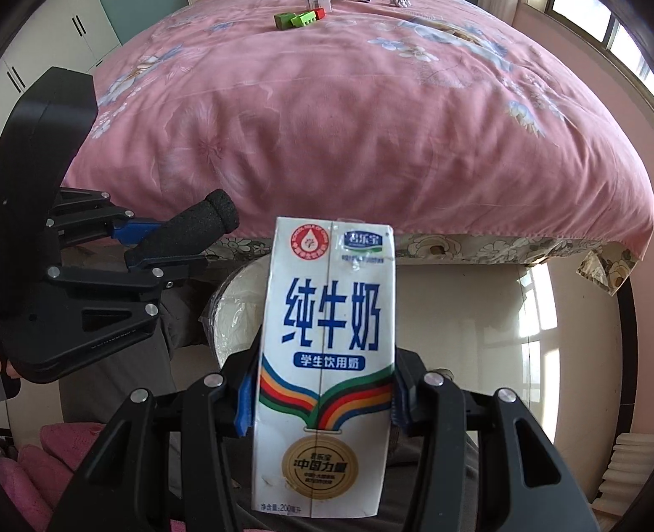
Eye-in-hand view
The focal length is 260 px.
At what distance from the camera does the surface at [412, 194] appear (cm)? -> 24.0 cm
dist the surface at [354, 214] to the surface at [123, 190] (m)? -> 0.278 m
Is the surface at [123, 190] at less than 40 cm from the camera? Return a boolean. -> True
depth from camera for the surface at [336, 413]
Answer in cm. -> 7.8 cm
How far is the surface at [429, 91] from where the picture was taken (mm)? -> 190 mm
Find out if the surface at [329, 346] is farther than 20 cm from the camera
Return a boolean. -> False
